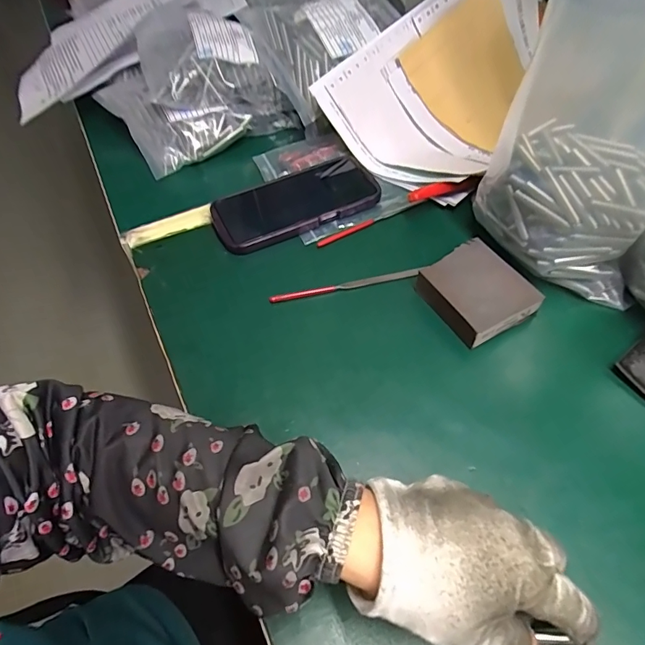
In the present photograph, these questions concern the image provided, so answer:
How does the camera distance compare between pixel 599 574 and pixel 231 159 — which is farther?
pixel 231 159

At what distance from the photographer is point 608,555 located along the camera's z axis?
0.873 ft

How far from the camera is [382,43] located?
1.684ft

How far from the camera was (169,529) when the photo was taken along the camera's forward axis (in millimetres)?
224

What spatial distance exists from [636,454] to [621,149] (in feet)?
0.79

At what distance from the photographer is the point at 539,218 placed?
1.185ft

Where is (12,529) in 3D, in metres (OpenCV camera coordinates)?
(-0.141, 0.094, 0.203)

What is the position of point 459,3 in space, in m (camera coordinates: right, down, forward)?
(0.163, -0.379, 0.530)

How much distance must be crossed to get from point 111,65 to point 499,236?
1.955 ft

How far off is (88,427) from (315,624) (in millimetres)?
164

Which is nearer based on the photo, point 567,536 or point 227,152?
point 567,536

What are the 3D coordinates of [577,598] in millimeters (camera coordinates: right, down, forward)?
(121, 131, 212)

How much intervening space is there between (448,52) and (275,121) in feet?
0.73

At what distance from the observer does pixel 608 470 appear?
0.30m

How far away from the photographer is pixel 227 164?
553mm

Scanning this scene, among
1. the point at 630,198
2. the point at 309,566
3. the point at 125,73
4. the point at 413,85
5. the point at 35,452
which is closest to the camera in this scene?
the point at 309,566

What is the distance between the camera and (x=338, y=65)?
0.50m

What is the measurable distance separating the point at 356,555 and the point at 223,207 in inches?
14.09

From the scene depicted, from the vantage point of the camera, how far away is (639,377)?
0.33m

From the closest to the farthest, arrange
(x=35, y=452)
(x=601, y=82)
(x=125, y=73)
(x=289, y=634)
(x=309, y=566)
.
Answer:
(x=309, y=566), (x=35, y=452), (x=289, y=634), (x=601, y=82), (x=125, y=73)

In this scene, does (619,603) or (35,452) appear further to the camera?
(619,603)

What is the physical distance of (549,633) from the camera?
23.7cm

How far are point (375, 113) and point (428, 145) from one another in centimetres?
7.2
